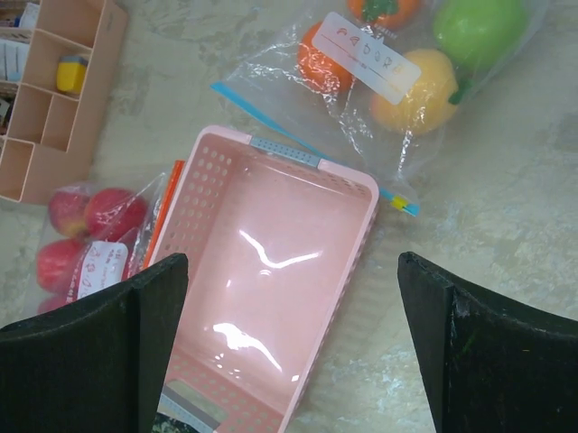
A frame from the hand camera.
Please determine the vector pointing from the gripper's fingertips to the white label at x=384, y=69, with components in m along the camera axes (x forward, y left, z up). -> [0.192, -0.088, 0.163]
